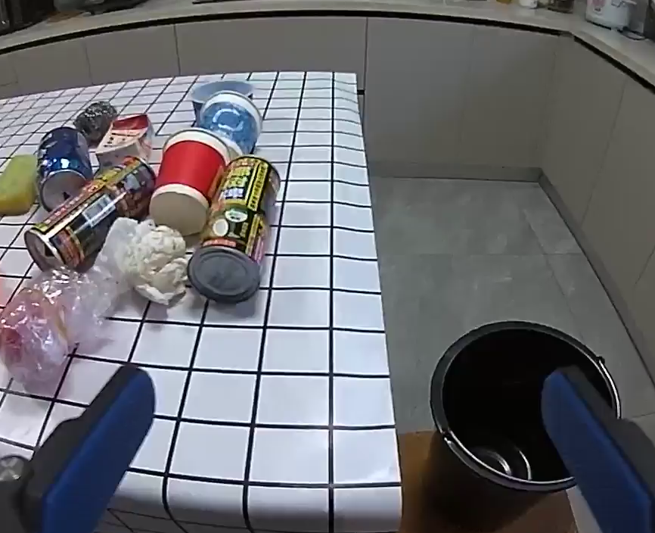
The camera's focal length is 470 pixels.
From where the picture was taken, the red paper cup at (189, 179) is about 375 mm away.
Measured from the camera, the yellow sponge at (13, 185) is 430 mm away.
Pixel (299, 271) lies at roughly 349 mm from the camera.
